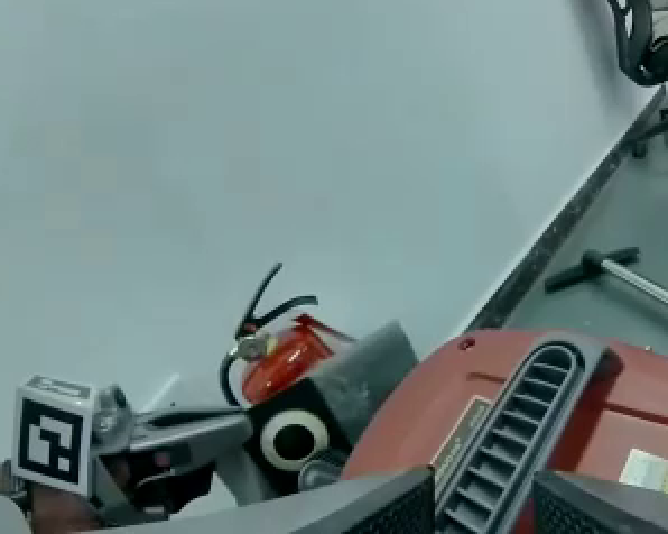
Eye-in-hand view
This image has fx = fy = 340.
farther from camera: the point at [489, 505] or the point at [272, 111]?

point at [272, 111]

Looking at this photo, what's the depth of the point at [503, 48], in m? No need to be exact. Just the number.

0.71

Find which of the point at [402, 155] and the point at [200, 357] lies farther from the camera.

point at [402, 155]

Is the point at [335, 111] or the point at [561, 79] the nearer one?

point at [335, 111]

